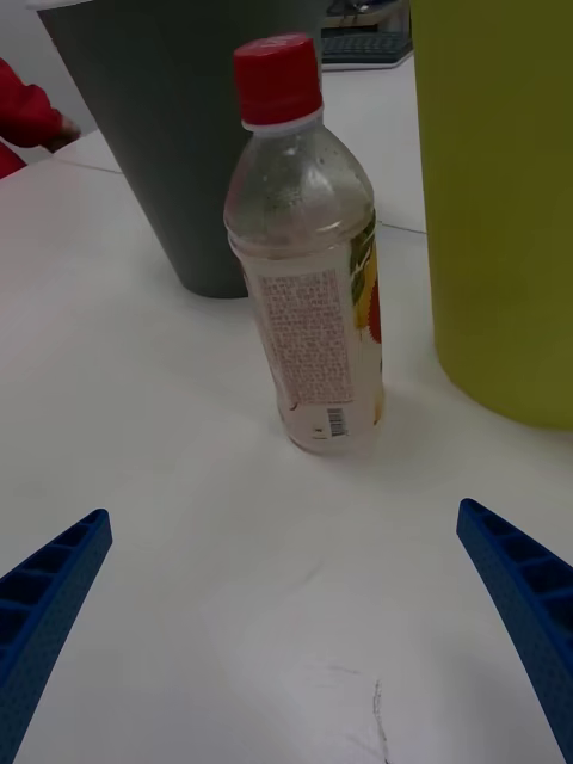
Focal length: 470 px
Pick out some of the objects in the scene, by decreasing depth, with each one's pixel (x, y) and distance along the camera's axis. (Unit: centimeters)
1. black keyboard: [374, 49], 82.9 cm
2. dark gray bin: [155, 76], 28.7 cm
3. plastic bottle: [300, 216], 19.0 cm
4. yellow-green bin: [494, 82], 16.7 cm

